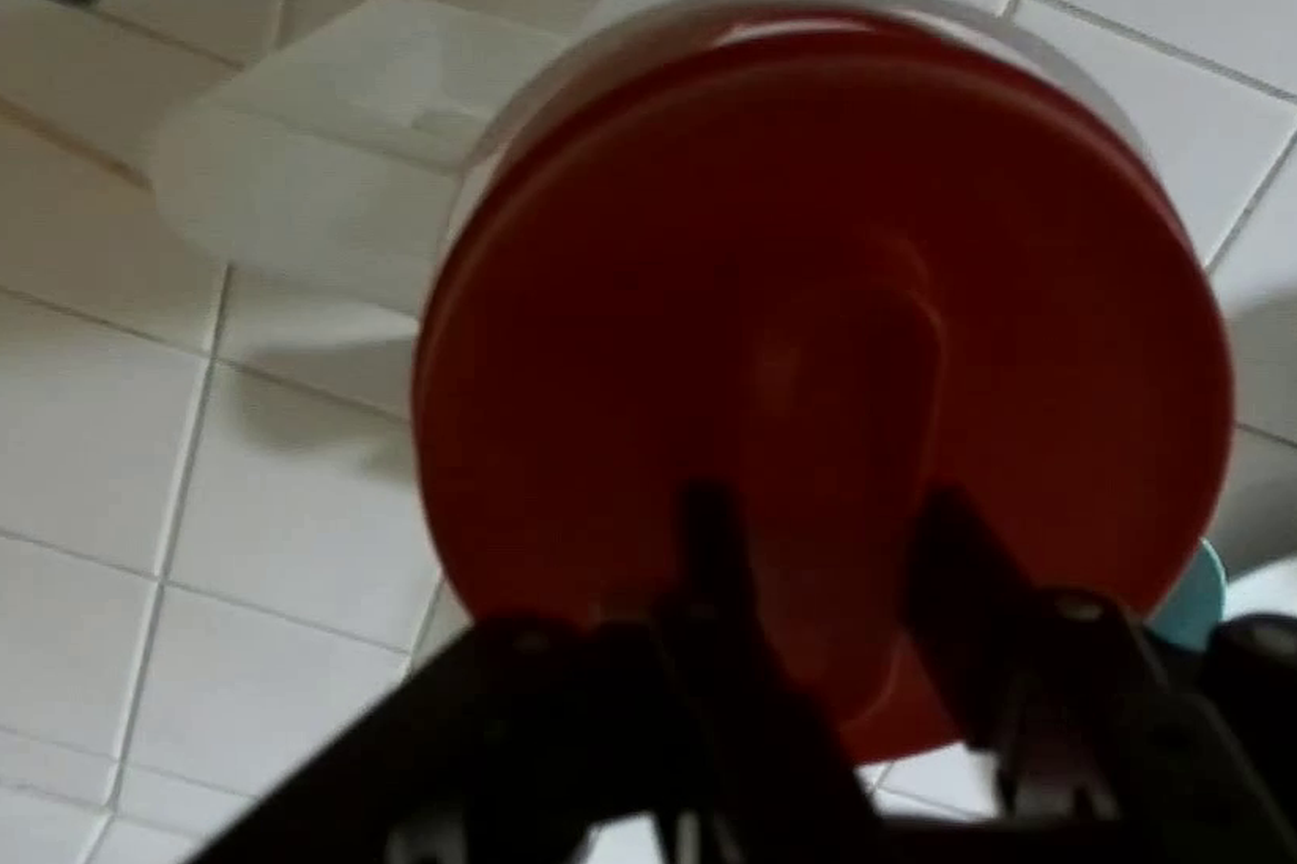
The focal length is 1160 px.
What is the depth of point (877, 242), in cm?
14.7
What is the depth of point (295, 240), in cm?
42.1
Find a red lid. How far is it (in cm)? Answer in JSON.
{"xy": [826, 289], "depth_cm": 14.6}
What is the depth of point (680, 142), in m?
0.14
